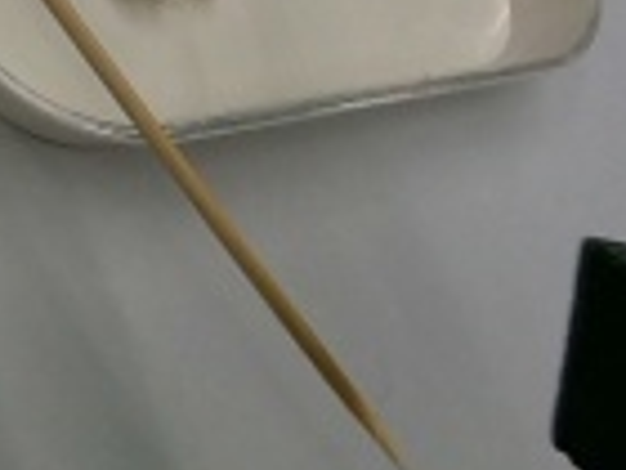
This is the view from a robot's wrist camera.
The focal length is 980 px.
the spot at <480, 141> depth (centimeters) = 21.3
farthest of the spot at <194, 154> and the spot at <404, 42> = spot at <404, 42>
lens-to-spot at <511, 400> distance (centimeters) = 19.1
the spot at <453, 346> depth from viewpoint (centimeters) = 18.8
